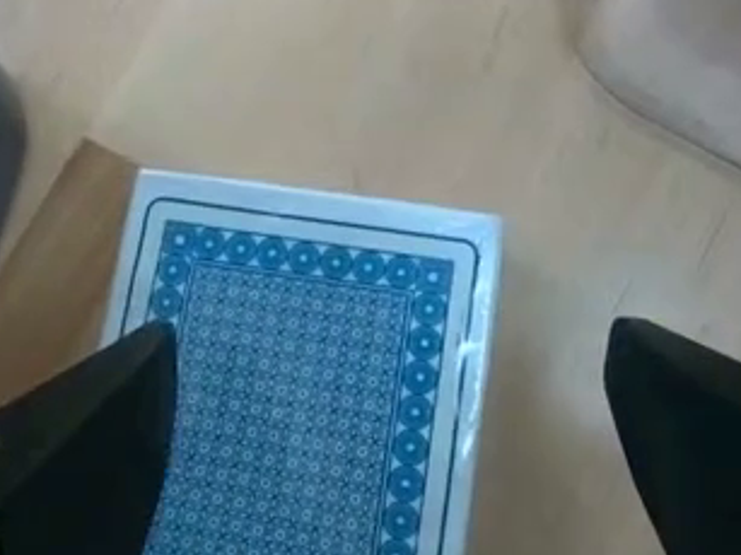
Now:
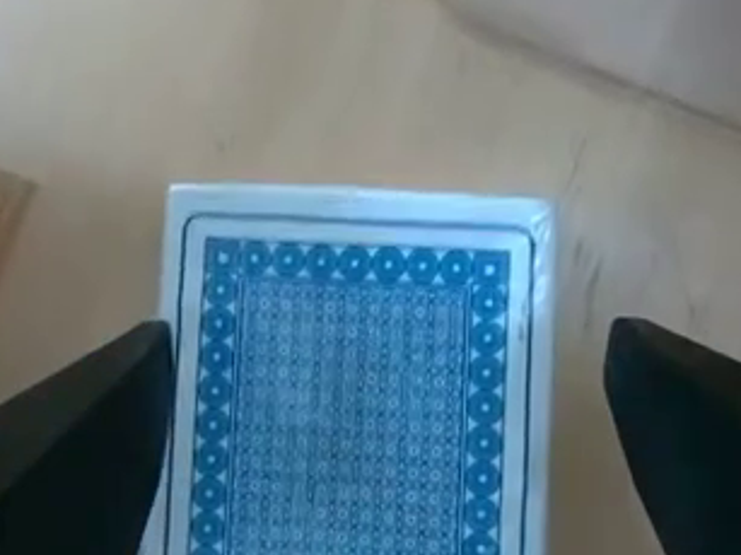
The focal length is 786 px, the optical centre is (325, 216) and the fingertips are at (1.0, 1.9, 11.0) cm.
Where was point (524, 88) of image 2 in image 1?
[665, 170]
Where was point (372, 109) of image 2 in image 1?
[508, 166]
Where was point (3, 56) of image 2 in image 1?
[162, 63]
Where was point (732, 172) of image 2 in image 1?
out of view
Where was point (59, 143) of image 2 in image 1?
[196, 150]
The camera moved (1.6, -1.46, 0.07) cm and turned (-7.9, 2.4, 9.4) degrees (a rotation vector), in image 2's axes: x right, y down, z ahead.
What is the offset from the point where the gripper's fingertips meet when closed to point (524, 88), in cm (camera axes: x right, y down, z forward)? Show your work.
Same point in image 1: (665, 170)
Lens distortion: small
Corrected for the turn = (665, 170) rotated by (7.9, -2.4, -9.4) degrees = (613, 9)
Parallax in x = 613 - 524 = 89 px
Pixels from centre = 613 - 325 = 288 px
Depth = (focal length * move right - pixels from centre * move ahead) / parallax = (786 * 1.6 - 288 * 0.07) / 89 = (1257.6 - 20.16) / 89 = 1237.44 / 89 = 13.9 cm
Right of the camera = (x - centre x) * depth / focal length = (524 - 325) * 13.9 / 786 = 3.5 cm
Down from the camera = (y - centre y) * depth / focal length = (88 - 216) * 13.9 / 786 = -2.3 cm
From the fingertips = (right, down, depth) - fingertips = (3.5, -2.3, 13.9) - (1.0, 1.9, 11.0) = (2.5, -4.2, 2.9) cm
Between the fingers? no
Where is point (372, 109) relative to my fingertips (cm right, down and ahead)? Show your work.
Same point in image 1: (508, 166)
Lens distortion: small
Corrected for the turn = (508, 166) rotated by (7.9, -2.4, -9.4) degrees = (457, 30)
Parallax in x = 457 - 372 = 85 px
Pixels from centre = 457 - 325 = 132 px
Depth = (focal length * move right - pixels from centre * move ahead) / parallax = (786 * 1.6 - 132 * 0.07) / 85 = (1257.6 - 9.24) / 85 = 1248.36 / 85 = 14.7 cm
Right of the camera = (x - centre x) * depth / focal length = (372 - 325) * 14.7 / 786 = 0.9 cm
Down from the camera = (y - centre y) * depth / focal length = (109 - 216) * 14.7 / 786 = -2.0 cm
From the fingertips = (right, down, depth) - fingertips = (0.9, -2.0, 14.7) - (1.0, 1.9, 11.0) = (-0.1, -3.9, 3.7) cm
Between the fingers? no
